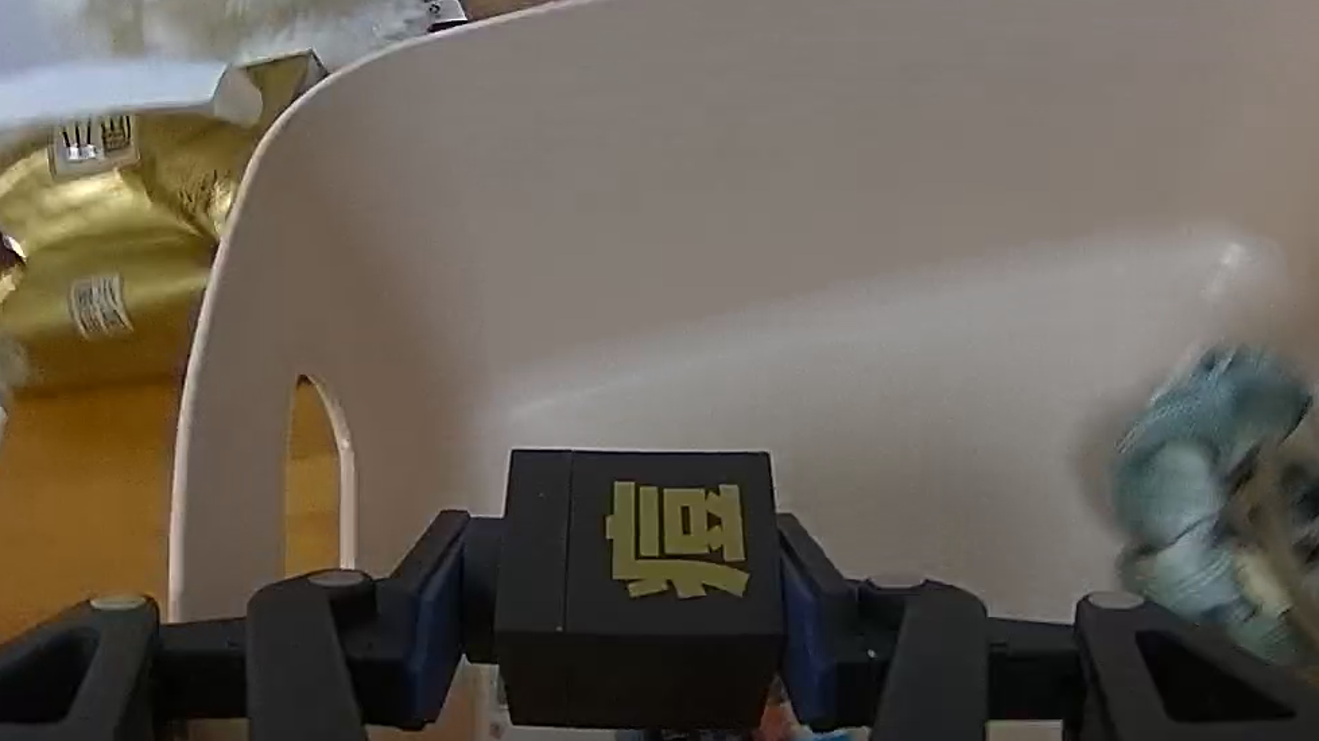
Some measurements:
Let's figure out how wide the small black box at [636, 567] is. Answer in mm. 37 mm
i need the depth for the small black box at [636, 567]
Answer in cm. 13.0 cm
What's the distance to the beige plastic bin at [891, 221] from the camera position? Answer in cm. 27.1 cm
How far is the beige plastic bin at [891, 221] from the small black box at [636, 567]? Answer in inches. 6.6 in
